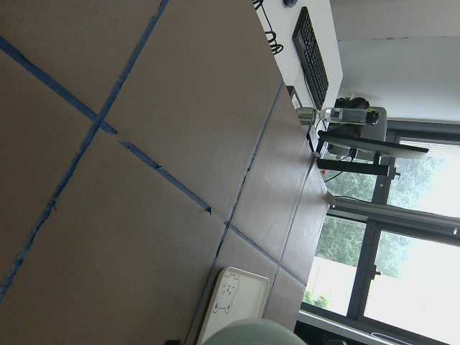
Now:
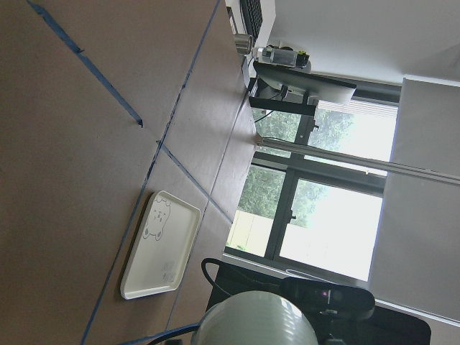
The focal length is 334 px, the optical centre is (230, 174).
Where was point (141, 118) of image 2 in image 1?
[209, 206]
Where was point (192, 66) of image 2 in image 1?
[257, 150]
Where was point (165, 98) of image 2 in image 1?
[231, 184]
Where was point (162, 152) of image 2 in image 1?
[229, 231]
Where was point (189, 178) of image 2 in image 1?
[257, 249]
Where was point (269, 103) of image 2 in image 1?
[339, 164]
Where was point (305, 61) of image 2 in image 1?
[375, 118]
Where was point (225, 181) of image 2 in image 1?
[295, 245]
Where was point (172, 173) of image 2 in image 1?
[240, 248]
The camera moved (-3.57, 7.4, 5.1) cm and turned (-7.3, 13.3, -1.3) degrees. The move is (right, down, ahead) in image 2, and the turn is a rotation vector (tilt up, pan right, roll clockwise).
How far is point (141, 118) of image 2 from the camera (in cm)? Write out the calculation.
In image 1: (209, 206)
Lens distortion: small
With the camera's turn undone = (209, 206) rotated by (7.3, -13.3, 1.3) degrees = (128, 162)
Parallax in y = 162 - 118 = 44 px
Pixels from centre = 162 - 174 = -12 px
Depth = (focal length * move down - pixels from centre * move ahead) / parallax = (334 * 7.4 - (-12) * 5.1) / 44 = (2471.6 - (-61.2)) / 44 = 2532.8 / 44 = 57.6 cm
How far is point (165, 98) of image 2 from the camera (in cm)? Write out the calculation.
In image 1: (231, 184)
Lens distortion: small
With the camera's turn undone = (231, 184) rotated by (7.3, -13.3, 1.3) degrees = (152, 140)
Parallax in y = 140 - 98 = 42 px
Pixels from centre = 140 - 174 = -34 px
Depth = (focal length * move down - pixels from centre * move ahead) / parallax = (334 * 7.4 - (-34) * 5.1) / 42 = (2471.6 - (-173.4)) / 42 = 2645 / 42 = 63.0 cm
